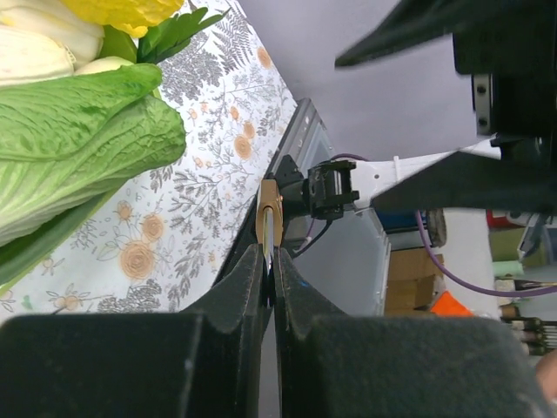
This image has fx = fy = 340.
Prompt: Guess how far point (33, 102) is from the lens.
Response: It's 185 mm away.

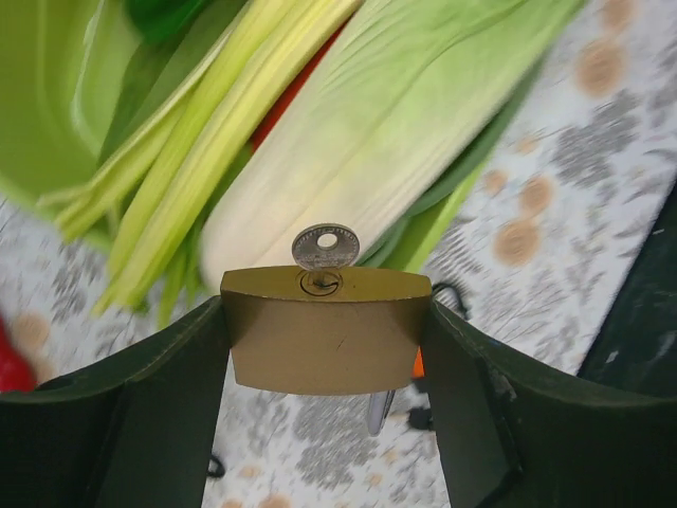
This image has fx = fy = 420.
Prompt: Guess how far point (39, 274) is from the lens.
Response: It's 304 mm away.

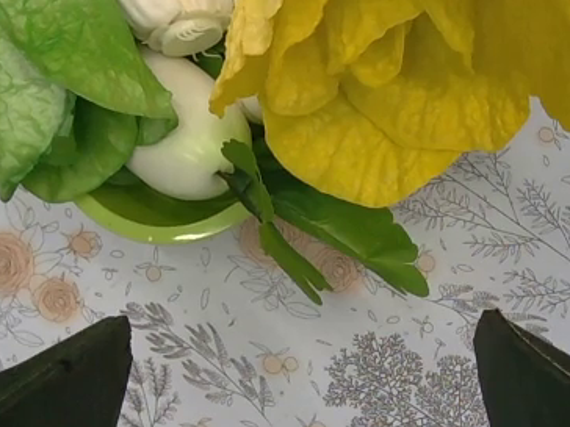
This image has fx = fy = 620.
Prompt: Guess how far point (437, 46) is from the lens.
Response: It's 239 mm away.

